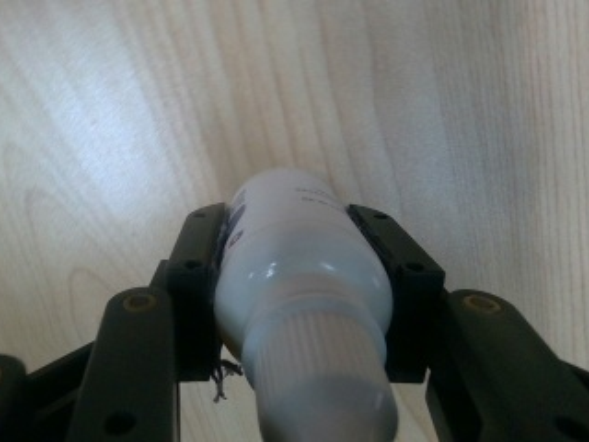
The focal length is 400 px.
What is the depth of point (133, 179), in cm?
12.7
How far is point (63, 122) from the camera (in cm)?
12.0
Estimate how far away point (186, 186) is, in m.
0.13
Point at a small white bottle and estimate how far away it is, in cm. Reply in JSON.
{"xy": [302, 297], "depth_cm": 6.5}
